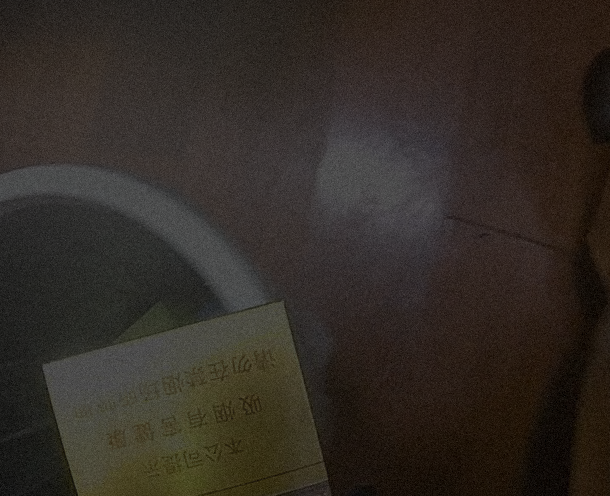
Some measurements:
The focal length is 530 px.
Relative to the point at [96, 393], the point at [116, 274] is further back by 224 mm.
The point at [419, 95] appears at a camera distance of 457 mm.
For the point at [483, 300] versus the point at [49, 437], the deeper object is the point at [483, 300].
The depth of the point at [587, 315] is 414 mm.
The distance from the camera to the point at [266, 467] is 104 mm.
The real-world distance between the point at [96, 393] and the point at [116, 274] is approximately 237 mm.
